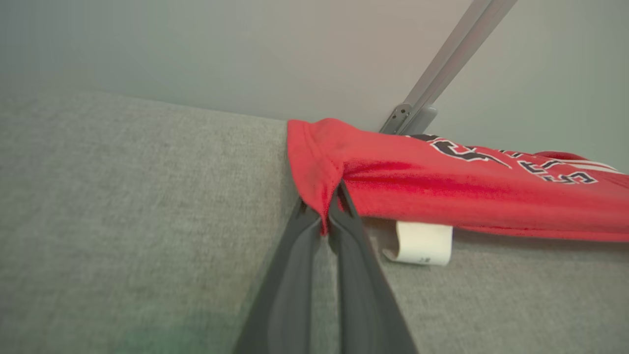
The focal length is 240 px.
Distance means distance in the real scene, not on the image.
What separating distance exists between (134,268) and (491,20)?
49.2 cm

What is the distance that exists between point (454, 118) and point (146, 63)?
555mm

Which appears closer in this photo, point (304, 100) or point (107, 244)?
point (107, 244)

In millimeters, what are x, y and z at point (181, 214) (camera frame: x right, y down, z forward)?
(-60, 21, 106)

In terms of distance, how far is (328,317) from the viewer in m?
0.093

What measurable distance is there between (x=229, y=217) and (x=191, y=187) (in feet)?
0.084

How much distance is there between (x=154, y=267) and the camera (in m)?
0.088

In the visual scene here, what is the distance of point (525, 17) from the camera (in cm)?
34.7

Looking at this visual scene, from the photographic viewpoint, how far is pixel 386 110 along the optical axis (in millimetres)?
464

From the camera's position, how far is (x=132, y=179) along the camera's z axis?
0.111m

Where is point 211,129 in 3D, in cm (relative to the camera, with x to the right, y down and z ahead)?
(-6.5, -2.3, 14.9)

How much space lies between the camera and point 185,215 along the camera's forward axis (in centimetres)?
10.6

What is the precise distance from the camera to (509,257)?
0.478 ft

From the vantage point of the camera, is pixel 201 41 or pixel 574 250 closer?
pixel 574 250

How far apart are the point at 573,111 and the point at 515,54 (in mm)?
245

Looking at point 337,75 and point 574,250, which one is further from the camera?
point 337,75

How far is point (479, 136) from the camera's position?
0.538 meters

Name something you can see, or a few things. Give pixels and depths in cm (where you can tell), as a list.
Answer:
- red shirt (467,191)
- pale wall (196,49): 32.5 cm
